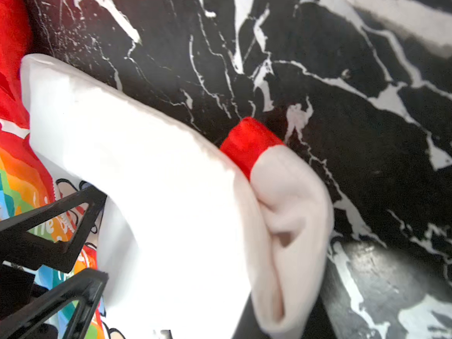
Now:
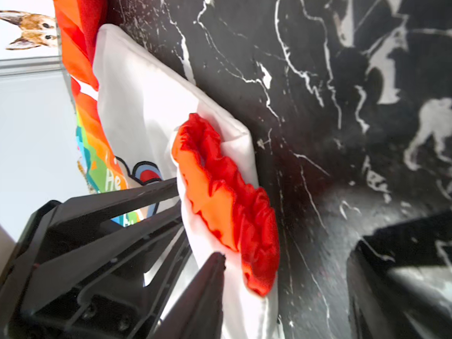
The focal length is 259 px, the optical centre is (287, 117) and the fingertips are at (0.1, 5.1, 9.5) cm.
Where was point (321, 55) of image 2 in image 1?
[225, 81]
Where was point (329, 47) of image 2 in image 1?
[229, 74]
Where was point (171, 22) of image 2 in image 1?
[103, 58]
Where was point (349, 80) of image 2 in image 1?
[244, 97]
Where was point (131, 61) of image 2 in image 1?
[69, 84]
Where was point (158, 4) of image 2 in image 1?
[89, 41]
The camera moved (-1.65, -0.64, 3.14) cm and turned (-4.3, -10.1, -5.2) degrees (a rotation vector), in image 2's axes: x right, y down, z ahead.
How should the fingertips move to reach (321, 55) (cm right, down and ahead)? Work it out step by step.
Same point in image 1: (225, 81)
Lens distortion: small
Without the rotation = (225, 81) rotated by (4.3, 10.1, 5.2) degrees = (276, 59)
Parallax in x = 276 − 321 = -45 px
Pixels from centre = 276 − 287 = -11 px
Depth = (focal length × move right − pixels from centre × move ahead) ÷ parallax = (259 × (-1.65) − (-11) × 3.14) ÷ (-45) = (-427.35 − (-34.54)) ÷ (-45) = -392.81 ÷ (-45) = 8.7 cm
Right of the camera ≈ 1.2 cm
Down from the camera ≈ -1.9 cm
Offset = (right, down, depth) − fingertips = (1.2, -1.9, 8.7) − (0.1, 5.1, 9.5) = (1.1, -7.0, -0.8) cm
Between the fingers? no
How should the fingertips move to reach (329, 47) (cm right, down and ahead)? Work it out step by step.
Same point in image 1: (229, 74)
Lens distortion: small
Without the rotation = (229, 74) rotated by (4.3, 10.1, 5.2) degrees = (280, 52)
Parallax in x = 280 − 329 = -49 px
Pixels from centre = 280 − 287 = -7 px
Depth = (focal length × move right − pixels from centre × move ahead) ÷ parallax = (259 × (-1.65) − (-7) × 3.14) ÷ (-49) = (-427.35 − (-21.98)) ÷ (-49) = -405.37 ÷ (-49) = 8.3 cm
Right of the camera = (x − centre x) × depth ÷ focal length = (329 − 287) × 8.3 ÷ 259 = 1.3 cm
Down from the camera = (y − centre y) × depth ÷ focal length = (47 − 117) × 8.3 ÷ 259 = -2.2 cm
Offset = (right, down, depth) − fingertips = (1.3, -2.2, 8.3) − (0.1, 5.1, 9.5) = (1.2, -7.3, -1.2) cm
Between the fingers? no
